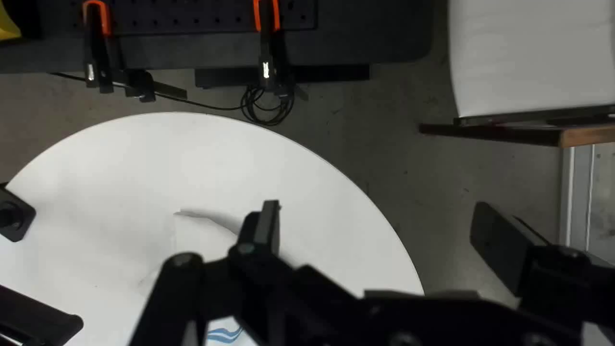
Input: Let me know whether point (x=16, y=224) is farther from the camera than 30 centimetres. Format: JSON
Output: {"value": true}
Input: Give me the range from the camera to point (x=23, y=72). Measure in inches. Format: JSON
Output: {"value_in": 18}
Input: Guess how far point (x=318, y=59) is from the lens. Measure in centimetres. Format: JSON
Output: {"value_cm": 45}
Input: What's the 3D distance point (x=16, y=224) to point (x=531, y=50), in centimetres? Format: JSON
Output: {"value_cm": 107}
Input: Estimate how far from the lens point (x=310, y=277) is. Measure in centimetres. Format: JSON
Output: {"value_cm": 9}
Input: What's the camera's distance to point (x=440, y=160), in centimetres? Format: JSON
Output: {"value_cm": 123}
